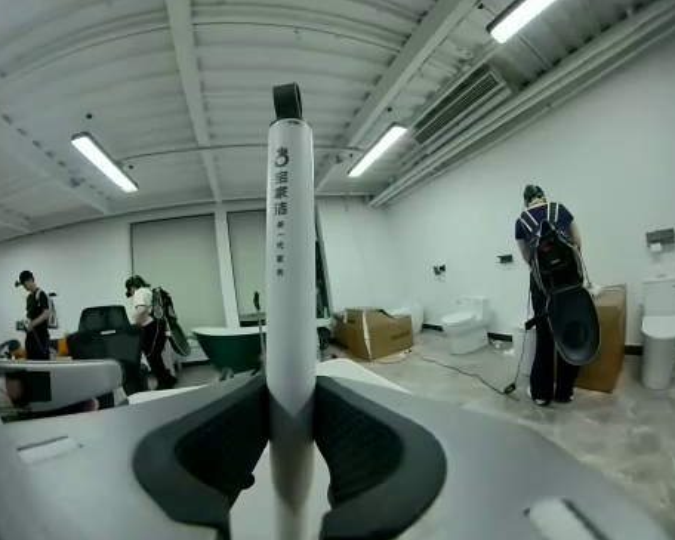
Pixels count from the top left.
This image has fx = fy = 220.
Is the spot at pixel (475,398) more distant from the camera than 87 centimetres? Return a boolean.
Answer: true
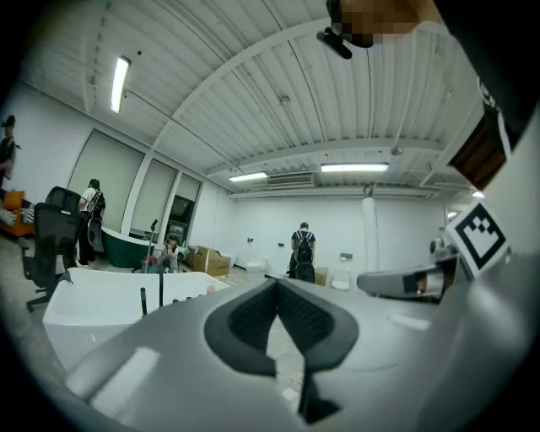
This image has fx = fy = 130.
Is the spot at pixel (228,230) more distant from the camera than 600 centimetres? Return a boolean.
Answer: false
